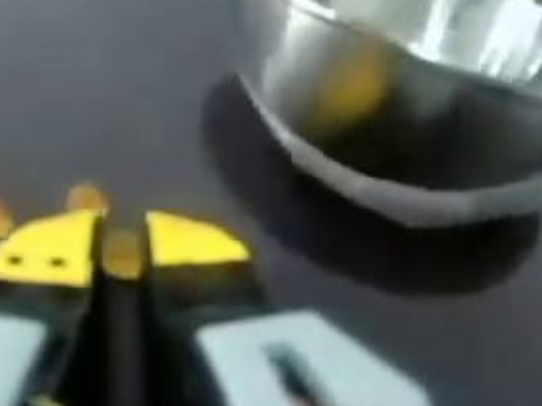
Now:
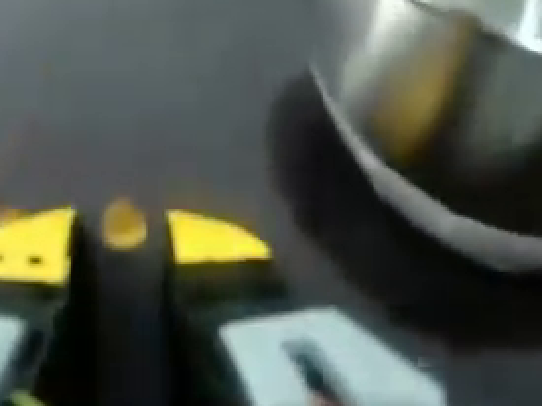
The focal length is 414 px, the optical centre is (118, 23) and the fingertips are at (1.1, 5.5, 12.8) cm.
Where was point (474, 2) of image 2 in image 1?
[379, 13]
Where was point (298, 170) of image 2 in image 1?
[234, 158]
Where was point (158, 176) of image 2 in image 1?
[110, 166]
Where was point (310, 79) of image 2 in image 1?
[239, 82]
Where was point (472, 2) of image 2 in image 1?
[377, 14]
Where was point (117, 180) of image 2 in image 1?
[74, 171]
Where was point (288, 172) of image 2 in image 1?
[224, 160]
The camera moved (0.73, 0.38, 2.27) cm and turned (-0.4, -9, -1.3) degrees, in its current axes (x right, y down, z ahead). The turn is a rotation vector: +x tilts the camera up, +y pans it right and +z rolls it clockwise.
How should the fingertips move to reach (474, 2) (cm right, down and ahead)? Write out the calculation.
Match in image 1: (379, 13)
Lens distortion: too large to triangulate
Depth ≈ 14.8 cm
Right of the camera ≈ 17.5 cm
Down from the camera ≈ -1.0 cm
Offset = (right, down, depth) - fingertips = (17.5, -1.0, 14.8) - (1.1, 5.5, 12.8) = (16.4, -6.5, 2.0) cm
If I closed now, would that point be between the fingertips? no
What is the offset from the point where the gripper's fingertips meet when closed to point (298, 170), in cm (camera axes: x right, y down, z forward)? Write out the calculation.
Match in image 1: (234, 158)
Lens distortion: too large to triangulate
Depth ≈ 14.8 cm
Right of the camera ≈ 7.2 cm
Down from the camera ≈ 5.9 cm
Offset = (right, down, depth) - fingertips = (7.2, 5.9, 14.8) - (1.1, 5.5, 12.8) = (6.1, 0.4, 2.0) cm
If I closed now, would that point be between the fingertips? no
